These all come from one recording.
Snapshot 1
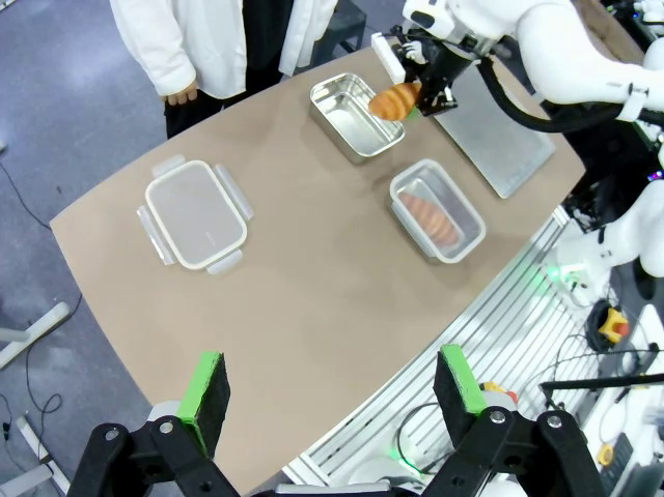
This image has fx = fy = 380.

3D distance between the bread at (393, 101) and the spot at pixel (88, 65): 198.1 cm
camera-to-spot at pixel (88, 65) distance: 161.1 cm
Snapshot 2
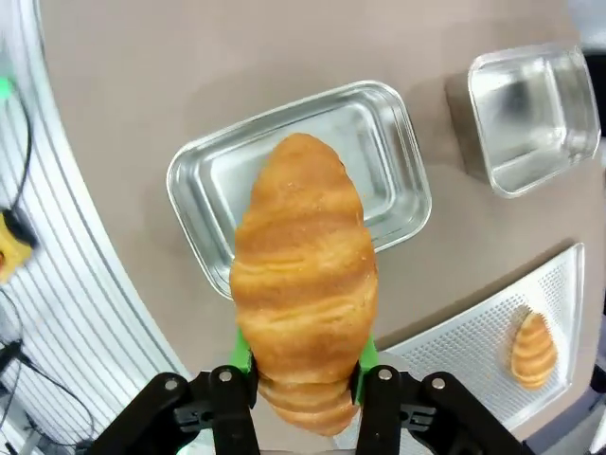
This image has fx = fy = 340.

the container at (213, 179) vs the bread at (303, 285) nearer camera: the bread
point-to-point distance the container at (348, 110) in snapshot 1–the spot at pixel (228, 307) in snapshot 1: 46.9 cm
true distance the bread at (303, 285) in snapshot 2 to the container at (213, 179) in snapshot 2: 19.6 cm
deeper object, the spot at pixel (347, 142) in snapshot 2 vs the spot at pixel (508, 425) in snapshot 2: the spot at pixel (508, 425) in snapshot 2
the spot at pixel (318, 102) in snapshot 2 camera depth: 24.4 cm
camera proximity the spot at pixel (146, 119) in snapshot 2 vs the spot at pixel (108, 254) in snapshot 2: the spot at pixel (146, 119) in snapshot 2
